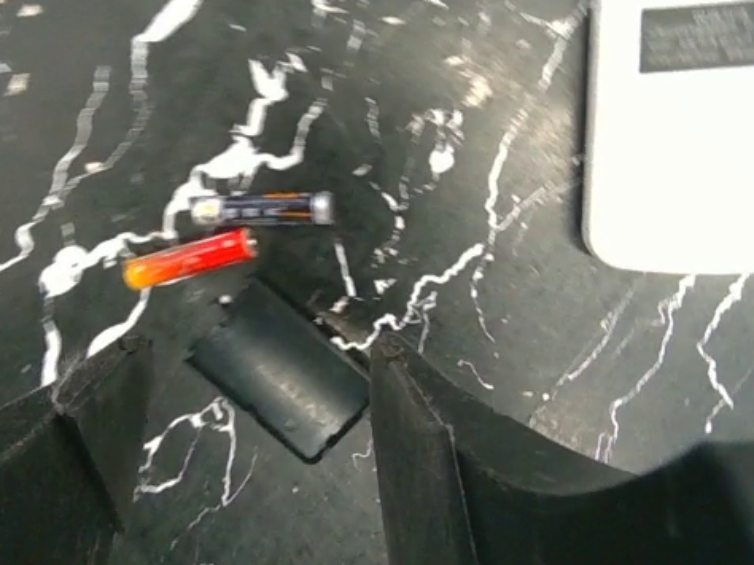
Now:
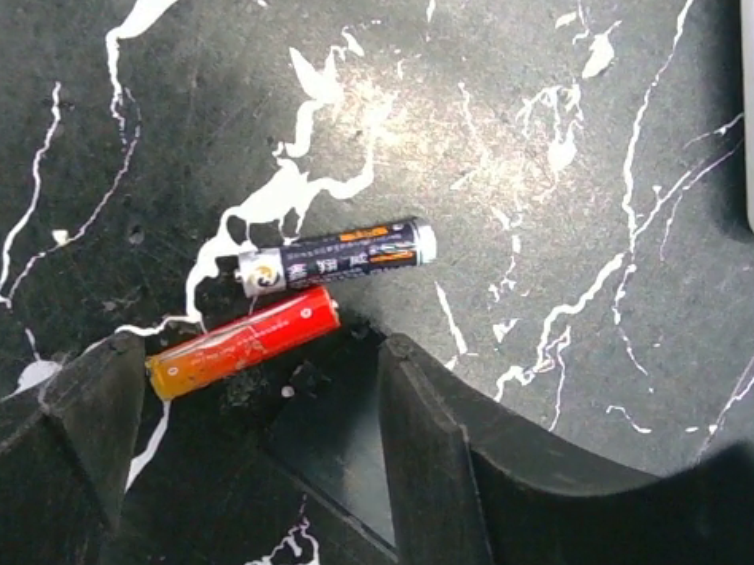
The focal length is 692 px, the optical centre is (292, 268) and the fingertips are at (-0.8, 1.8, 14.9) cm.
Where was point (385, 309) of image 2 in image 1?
[298, 254]
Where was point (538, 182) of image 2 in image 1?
[421, 179]
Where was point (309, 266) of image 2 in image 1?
[239, 211]
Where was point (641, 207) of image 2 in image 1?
[502, 211]
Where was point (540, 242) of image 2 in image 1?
[418, 224]
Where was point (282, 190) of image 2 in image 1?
[236, 157]
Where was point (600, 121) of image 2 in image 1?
[475, 140]
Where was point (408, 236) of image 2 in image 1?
[309, 201]
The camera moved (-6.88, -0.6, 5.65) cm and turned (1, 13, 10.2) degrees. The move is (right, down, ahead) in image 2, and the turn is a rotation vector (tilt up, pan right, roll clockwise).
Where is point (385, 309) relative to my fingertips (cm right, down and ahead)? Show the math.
In image 1: (298, 254)
Lens distortion: small
Without the rotation = (298, 254) rotated by (-1, -13, -10.2) degrees = (138, 279)
Parallax in x = 138 - 385 = -247 px
Pixels from centre = 138 - 292 = -154 px
Depth = (focal length × move right - pixels from centre × move ahead) / parallax = (692 × (-6.88) - (-154) × 5.65) / (-247) = (-4760.96 - (-870.1)) / (-247) = -3890.86 / (-247) = 15.8 cm
Right of the camera = (x - centre x) × depth / focal length = (385 - 292) × 15.8 / 692 = 2.1 cm
Down from the camera = (y - centre y) × depth / focal length = (309 - 268) × 15.8 / 692 = 0.9 cm
From the fingertips = (right, down, depth) - fingertips = (2.1, 0.9, 15.8) - (-0.8, 1.8, 14.9) = (2.9, -0.9, 0.9) cm
Between the fingers? maybe
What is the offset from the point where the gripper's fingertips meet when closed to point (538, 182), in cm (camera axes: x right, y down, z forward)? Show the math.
In image 1: (421, 179)
Lens distortion: small
Without the rotation = (421, 179) rotated by (-1, -13, -10.2) degrees = (247, 185)
Parallax in x = 247 - 538 = -291 px
Pixels from centre = 247 - 292 = -45 px
Depth = (focal length × move right - pixels from centre × move ahead) / parallax = (692 × (-6.88) - (-45) × 5.65) / (-291) = (-4760.96 - (-254.25)) / (-291) = -4506.71 / (-291) = 15.5 cm
Right of the camera = (x - centre x) × depth / focal length = (538 - 292) × 15.5 / 692 = 5.5 cm
Down from the camera = (y - centre y) × depth / focal length = (182 - 268) × 15.5 / 692 = -1.9 cm
From the fingertips = (right, down, depth) - fingertips = (5.5, -1.9, 15.5) - (-0.8, 1.8, 14.9) = (6.3, -3.7, 0.6) cm
Between the fingers? no
